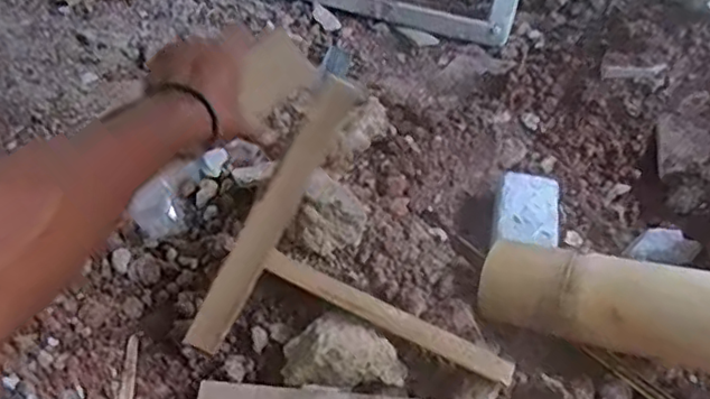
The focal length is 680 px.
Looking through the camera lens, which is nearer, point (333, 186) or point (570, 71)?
point (333, 186)

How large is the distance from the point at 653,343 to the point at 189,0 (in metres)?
0.943

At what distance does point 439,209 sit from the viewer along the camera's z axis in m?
0.909

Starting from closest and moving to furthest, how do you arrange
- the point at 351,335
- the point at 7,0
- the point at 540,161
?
the point at 351,335 < the point at 540,161 < the point at 7,0

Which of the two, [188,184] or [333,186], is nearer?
[333,186]

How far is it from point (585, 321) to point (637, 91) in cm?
42.6

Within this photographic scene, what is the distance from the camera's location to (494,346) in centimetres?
75.8

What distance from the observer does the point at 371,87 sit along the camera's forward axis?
1.082 meters

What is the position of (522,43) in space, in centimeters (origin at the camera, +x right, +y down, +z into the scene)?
(28.1, -26.2, 113.1)

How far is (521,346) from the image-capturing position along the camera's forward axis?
2.527ft

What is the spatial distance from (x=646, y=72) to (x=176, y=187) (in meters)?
0.672

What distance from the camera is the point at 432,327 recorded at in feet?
2.347

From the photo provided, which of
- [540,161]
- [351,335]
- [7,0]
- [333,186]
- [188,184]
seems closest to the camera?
[351,335]

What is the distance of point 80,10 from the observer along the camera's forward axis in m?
1.150

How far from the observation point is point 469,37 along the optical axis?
3.688 feet

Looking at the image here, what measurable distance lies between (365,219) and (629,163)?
402 millimetres

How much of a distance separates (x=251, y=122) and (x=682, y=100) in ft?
2.135

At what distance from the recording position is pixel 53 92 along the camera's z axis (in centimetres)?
104.3

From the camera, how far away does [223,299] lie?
70.1 cm

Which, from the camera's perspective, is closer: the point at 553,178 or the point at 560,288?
the point at 560,288

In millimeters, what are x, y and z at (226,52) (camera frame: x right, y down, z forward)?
(-101, -116, 532)

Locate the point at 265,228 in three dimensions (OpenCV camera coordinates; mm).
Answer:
(-90, 29, 684)

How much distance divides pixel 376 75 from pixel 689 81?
0.466 meters
